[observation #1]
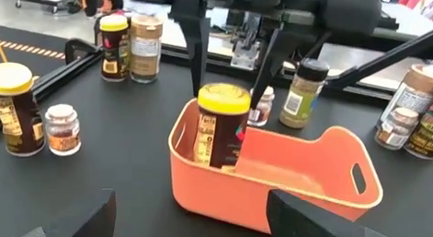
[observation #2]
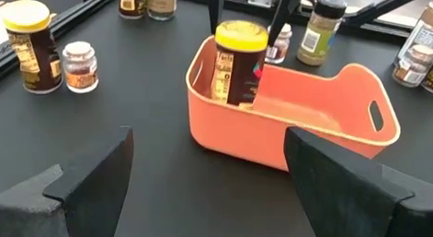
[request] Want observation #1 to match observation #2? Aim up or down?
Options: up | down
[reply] down
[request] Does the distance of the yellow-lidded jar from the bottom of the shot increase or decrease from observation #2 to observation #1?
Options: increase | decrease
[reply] decrease
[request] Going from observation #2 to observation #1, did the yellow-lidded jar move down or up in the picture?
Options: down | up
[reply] down
